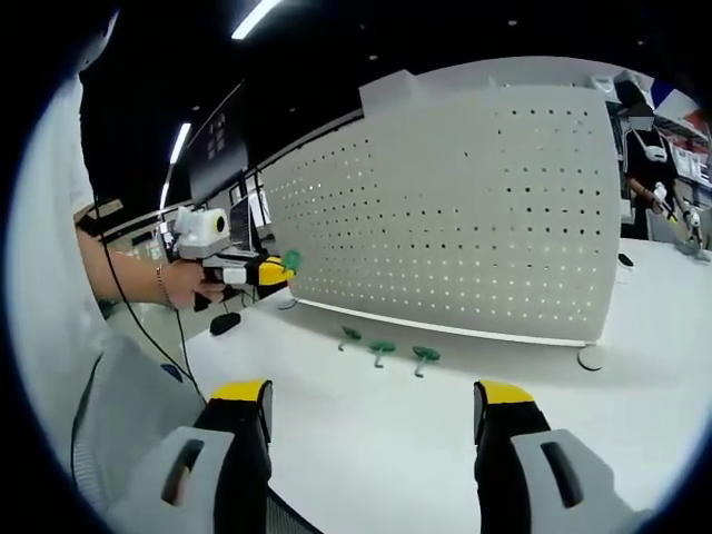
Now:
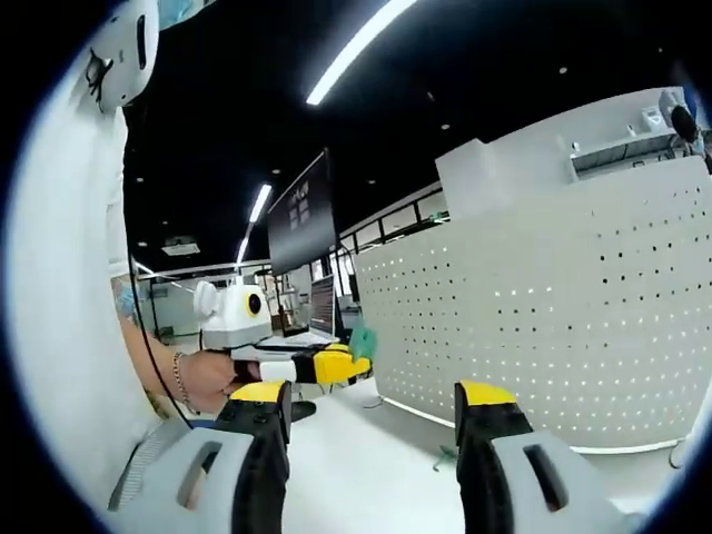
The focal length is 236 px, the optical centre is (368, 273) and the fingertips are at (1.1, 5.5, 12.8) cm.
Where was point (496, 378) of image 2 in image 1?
[410, 276]
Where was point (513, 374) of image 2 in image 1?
[425, 272]
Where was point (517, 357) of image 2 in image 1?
[428, 256]
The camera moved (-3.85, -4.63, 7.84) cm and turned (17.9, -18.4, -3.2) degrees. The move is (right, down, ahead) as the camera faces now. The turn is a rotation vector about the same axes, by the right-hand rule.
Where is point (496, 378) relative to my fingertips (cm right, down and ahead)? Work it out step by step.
Same point in image 1: (410, 276)
Lens distortion: too large to triangulate
Depth by eye ≈ 29.2 cm
Right of the camera ≈ 19.3 cm
Down from the camera ≈ 15.9 cm
From the fingertips = (right, down, depth) - fingertips = (19.3, 15.9, 29.2) - (1.1, 5.5, 12.8) = (18.2, 10.4, 16.4) cm
If I closed now, would that point be between the fingertips? no
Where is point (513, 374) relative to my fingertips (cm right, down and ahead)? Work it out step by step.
Same point in image 1: (425, 272)
Lens distortion: too large to triangulate
Depth by eye ≈ 26.9 cm
Right of the camera ≈ 20.7 cm
Down from the camera ≈ 14.4 cm
From the fingertips = (right, down, depth) - fingertips = (20.7, 14.4, 26.9) - (1.1, 5.5, 12.8) = (19.6, 8.9, 14.1) cm
If I closed now, would that point be between the fingertips? no
